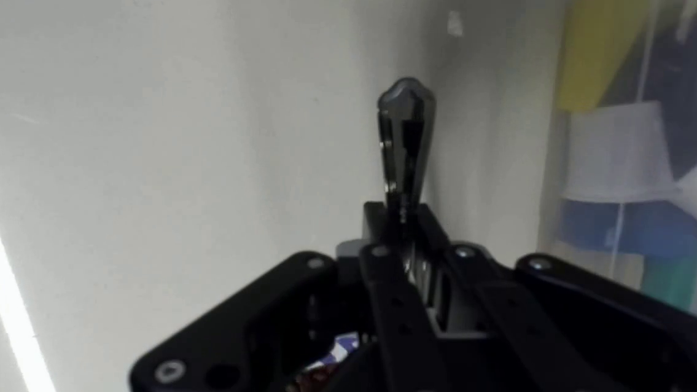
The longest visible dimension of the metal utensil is 0.050m.
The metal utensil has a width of 0.016m.
